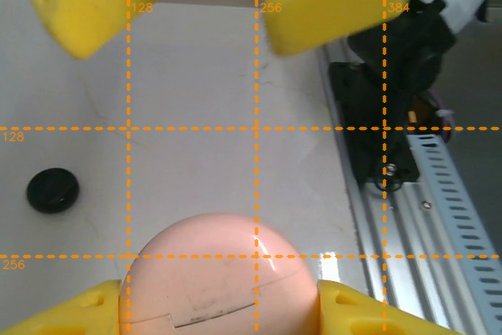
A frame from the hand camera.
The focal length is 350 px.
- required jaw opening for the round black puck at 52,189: 49 millimetres
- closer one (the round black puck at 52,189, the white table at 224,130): the round black puck
